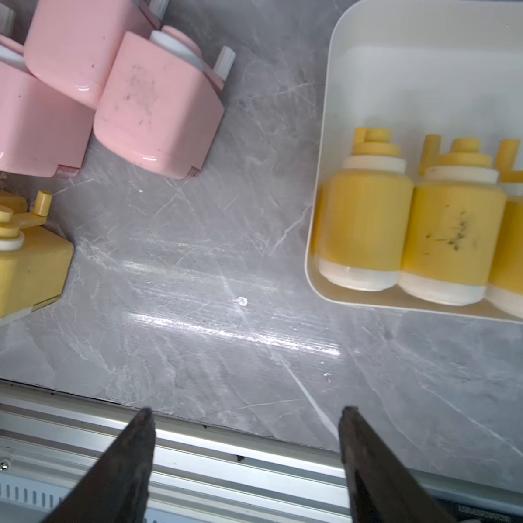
Please report the distance between the fingertips and the yellow bottle-shaped plastic sharpener near column 8, row 261.
[1] 0.213 m
[2] 0.395 m
[3] 0.731 m
Answer:
[1]
